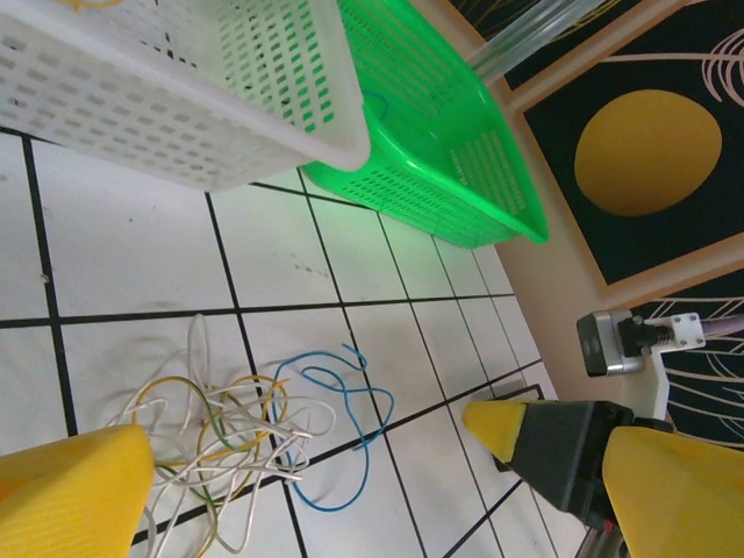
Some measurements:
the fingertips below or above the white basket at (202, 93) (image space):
below
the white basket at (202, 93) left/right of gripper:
left
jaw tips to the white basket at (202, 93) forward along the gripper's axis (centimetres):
12.6
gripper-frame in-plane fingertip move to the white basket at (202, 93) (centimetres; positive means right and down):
[-6.8, -5.9]
